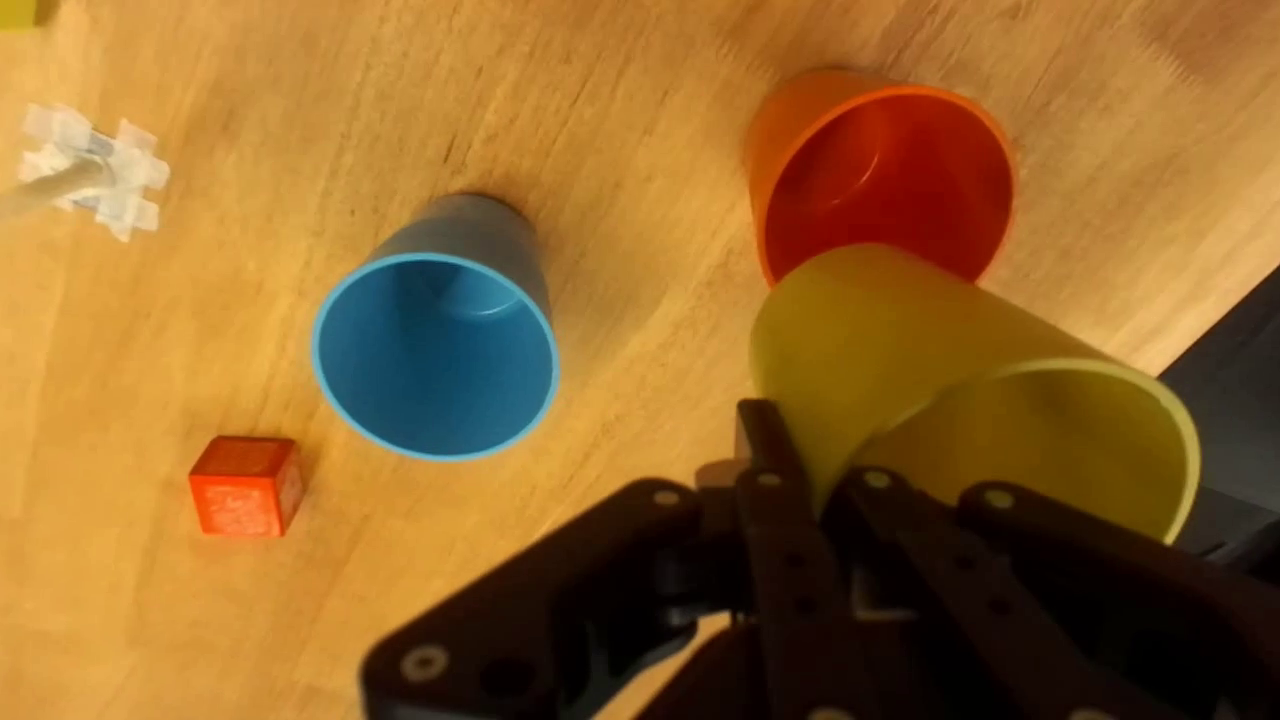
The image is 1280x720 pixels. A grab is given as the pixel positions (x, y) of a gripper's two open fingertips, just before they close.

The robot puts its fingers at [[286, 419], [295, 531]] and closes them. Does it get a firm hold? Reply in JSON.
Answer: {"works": true}

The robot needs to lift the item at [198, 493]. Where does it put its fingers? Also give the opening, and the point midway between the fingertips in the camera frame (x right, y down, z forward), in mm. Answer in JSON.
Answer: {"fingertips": [[166, 448], [338, 479]], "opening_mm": 76, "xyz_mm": [-183, 47, 346]}

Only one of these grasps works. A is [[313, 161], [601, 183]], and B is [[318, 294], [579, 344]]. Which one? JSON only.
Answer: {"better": "B", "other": "slips"}

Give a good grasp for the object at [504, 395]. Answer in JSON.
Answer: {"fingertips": [[321, 276], [574, 361]]}

